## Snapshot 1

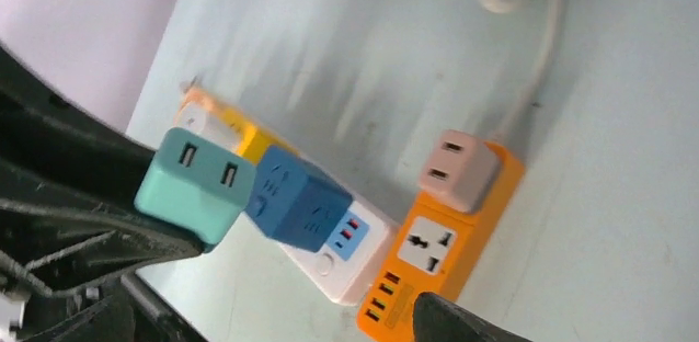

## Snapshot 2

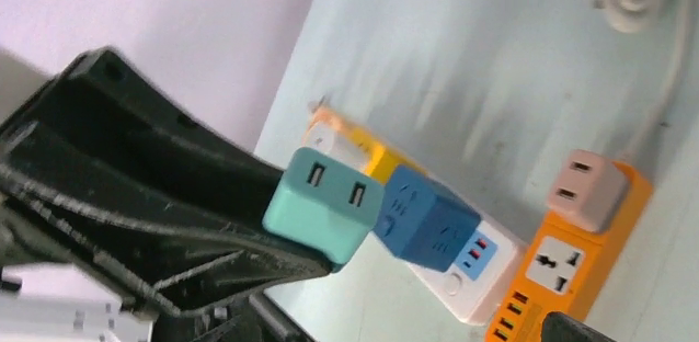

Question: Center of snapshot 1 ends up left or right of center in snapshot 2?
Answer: right

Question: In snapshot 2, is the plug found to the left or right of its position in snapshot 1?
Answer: right

